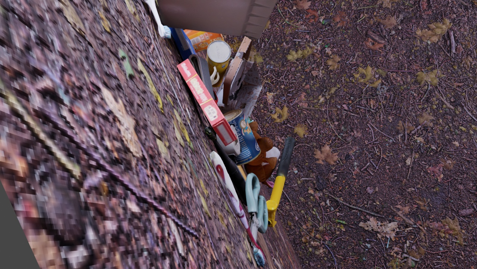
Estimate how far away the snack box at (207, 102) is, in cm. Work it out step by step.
Edges: (181, 62), (231, 143)
True span across the view ~ 16.4 cm
Span in pixels = sqrt((231 - 181)**2 + (143 - 62)**2) = 95 px
Focal length ~ 340 px
Distance = focal length * true span / span in pixels = 340 * 16.4 / 95 = 58.7 cm
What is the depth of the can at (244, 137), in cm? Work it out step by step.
Edges: (236, 109), (248, 162)
True span across the view ~ 12.6 cm
Span in pixels = sqrt((248 - 236)**2 + (162 - 109)**2) = 54 px
Distance = focal length * true span / span in pixels = 340 * 12.6 / 54 = 79.3 cm
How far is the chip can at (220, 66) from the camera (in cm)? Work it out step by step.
Edges: (219, 40), (217, 86)
True span across the view ~ 14.6 cm
Span in pixels = sqrt((219 - 217)**2 + (86 - 40)**2) = 46 px
Distance = focal length * true span / span in pixels = 340 * 14.6 / 46 = 107.9 cm
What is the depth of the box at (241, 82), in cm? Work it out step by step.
Edges: (251, 39), (220, 110)
True span across the view ~ 22.2 cm
Span in pixels = sqrt((251 - 220)**2 + (110 - 39)**2) = 77 px
Distance = focal length * true span / span in pixels = 340 * 22.2 / 77 = 98.0 cm
